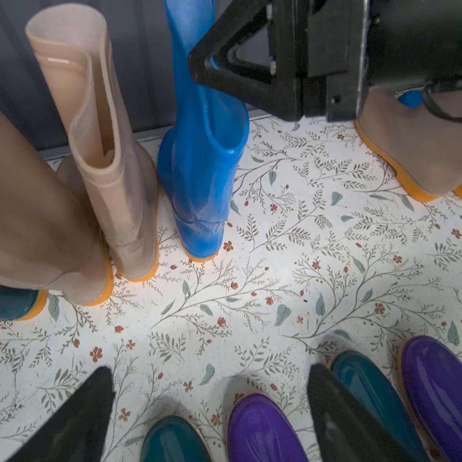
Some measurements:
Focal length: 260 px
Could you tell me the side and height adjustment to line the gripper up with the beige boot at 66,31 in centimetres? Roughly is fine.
left 11 / up 13
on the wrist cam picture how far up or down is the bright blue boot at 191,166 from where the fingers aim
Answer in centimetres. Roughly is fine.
up 3
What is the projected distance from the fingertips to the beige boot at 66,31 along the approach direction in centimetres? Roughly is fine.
18
